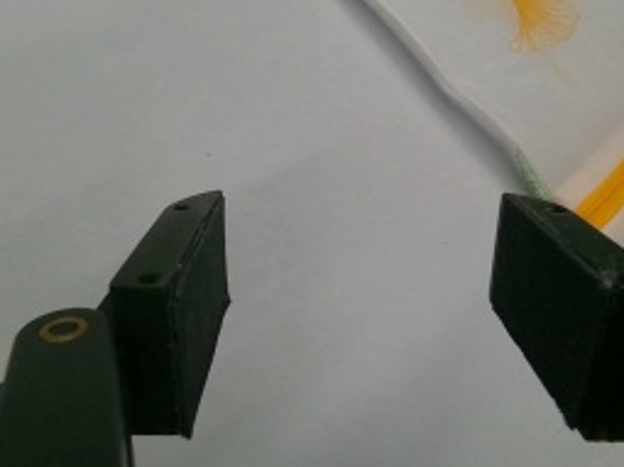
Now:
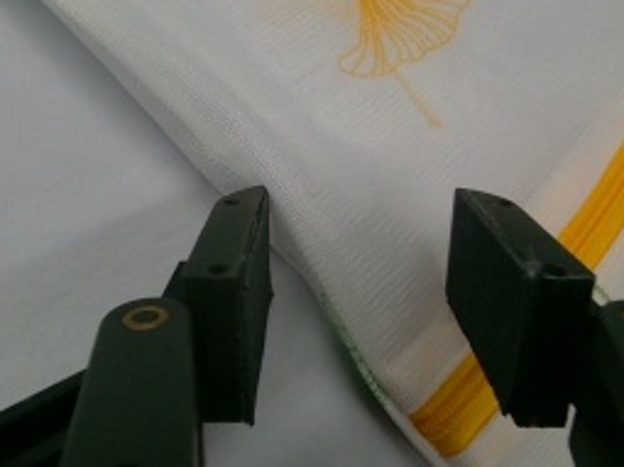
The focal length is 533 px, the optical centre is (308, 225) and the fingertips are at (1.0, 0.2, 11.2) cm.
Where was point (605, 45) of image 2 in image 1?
out of view
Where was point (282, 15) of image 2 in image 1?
[476, 16]
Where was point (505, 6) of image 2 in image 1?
[599, 22]
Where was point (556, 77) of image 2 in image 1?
out of view
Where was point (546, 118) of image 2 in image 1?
out of view
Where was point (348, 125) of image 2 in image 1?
[516, 78]
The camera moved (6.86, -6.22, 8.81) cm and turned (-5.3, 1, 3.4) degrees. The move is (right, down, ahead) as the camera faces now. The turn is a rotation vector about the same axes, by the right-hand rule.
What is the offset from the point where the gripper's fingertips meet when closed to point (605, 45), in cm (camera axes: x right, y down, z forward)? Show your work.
In image 1: out of view, so can't triangulate
Depth by eye: about 15.4 cm
Right of the camera: about 8.7 cm
Down from the camera: about -5.3 cm
Offset = (right, down, depth) - fingertips = (8.7, -5.3, 15.4) - (1.0, 0.2, 11.2) = (7.7, -5.5, 4.2) cm
Would the fingertips close on that exact spot? no
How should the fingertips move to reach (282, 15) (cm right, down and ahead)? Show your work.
In image 1: (476, 16)
Lens distortion: small
Without the rotation = (476, 16) rotated by (5.3, -1, -3.4) degrees = (458, -52)
Shift in x = 458 - 282 = 176 px
Pixels from centre = 458 - 308 = 150 px
Depth = (focal length * move right - pixels from centre * move ahead) / shift = (533 * 6.86 - 150 * 8.81) / 176 = (3656.38 - 1321.5) / 176 = 2334.88 / 176 = 13.3 cm
Right of the camera = (x - centre x) * depth / focal length = (282 - 308) * 13.3 / 533 = -0.6 cm
Down from the camera = (y - centre y) * depth / focal length = (15 - 225) * 13.3 / 533 = -5.2 cm
Offset = (right, down, depth) - fingertips = (-0.6, -5.2, 13.3) - (1.0, 0.2, 11.2) = (-1.6, -5.4, 2.1) cm
Would the fingertips close on that exact spot? no
